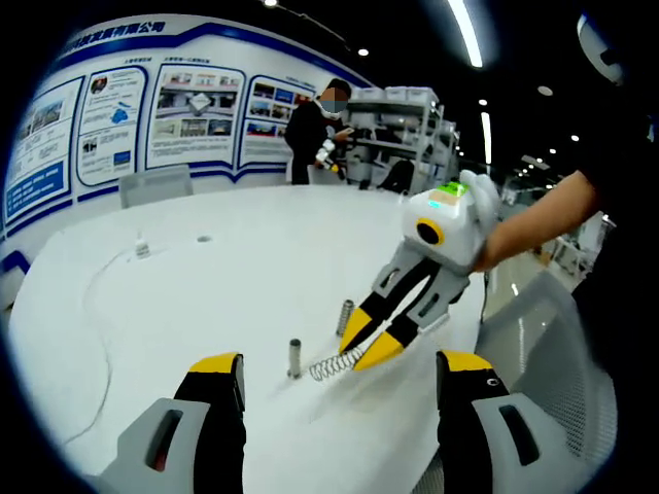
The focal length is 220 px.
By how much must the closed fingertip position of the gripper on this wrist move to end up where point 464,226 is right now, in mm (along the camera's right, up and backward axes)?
(93, 78, -27)

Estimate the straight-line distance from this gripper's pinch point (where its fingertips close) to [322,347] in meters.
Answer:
0.163

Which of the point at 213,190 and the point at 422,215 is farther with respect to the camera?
the point at 213,190

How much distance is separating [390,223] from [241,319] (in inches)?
27.55

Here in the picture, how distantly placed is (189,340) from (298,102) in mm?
2869

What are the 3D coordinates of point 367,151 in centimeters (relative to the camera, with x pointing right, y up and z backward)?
(42.5, 138.5, -274.9)

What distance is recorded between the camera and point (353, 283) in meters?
0.415

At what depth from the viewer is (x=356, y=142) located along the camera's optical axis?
2.470 m

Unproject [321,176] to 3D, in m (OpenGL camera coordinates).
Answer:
(-0.109, 0.583, -1.597)

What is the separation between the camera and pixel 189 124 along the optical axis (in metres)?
1.451

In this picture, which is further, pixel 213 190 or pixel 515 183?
pixel 515 183

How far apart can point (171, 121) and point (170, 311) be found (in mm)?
2074

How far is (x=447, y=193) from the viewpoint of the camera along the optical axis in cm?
15.6

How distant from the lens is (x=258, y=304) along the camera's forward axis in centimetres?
31.7

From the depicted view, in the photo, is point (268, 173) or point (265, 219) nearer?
point (265, 219)

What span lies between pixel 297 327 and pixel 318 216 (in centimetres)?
55.5

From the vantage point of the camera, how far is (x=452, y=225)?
0.474 feet

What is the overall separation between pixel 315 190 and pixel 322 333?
1.123 metres

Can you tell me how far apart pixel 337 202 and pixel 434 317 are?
95.9 cm

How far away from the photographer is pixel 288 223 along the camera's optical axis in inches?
26.30

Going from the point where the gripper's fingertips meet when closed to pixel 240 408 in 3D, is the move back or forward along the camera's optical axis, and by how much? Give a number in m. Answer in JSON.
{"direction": "back", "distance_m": 0.046}

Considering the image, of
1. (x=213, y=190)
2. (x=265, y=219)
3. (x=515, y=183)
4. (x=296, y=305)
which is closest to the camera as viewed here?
(x=296, y=305)

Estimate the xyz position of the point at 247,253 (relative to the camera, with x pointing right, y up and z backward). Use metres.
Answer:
(-0.195, -0.002, -0.454)

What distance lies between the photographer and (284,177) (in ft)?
8.744

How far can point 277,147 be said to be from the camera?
2.373m

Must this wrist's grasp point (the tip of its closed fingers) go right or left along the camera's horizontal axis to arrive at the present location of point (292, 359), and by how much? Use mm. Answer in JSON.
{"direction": "left", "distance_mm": 47}

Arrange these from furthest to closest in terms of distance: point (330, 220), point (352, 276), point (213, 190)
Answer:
point (213, 190)
point (330, 220)
point (352, 276)
